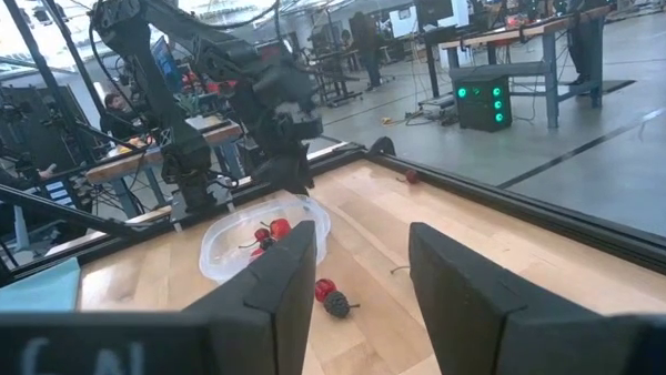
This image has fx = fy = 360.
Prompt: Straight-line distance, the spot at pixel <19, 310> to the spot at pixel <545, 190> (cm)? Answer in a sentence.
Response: The spot at pixel <545, 190> lies at a distance from the spot at pixel <19, 310> of about 230.2 centimeters.

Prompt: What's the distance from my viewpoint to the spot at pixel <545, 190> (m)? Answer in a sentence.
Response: The spot at pixel <545, 190> has a depth from the camera of 2.074 meters.

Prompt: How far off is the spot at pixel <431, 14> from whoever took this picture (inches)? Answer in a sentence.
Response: Measured from the camera, the spot at pixel <431, 14> is 129.3 inches away.

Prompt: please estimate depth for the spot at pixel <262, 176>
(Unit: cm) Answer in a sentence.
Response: The range from the camera to the spot at pixel <262, 176> is 56.7 centimeters.

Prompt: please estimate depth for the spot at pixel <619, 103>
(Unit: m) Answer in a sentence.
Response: The spot at pixel <619, 103> is at a depth of 3.042 meters.

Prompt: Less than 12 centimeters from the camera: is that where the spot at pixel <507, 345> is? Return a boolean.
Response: true

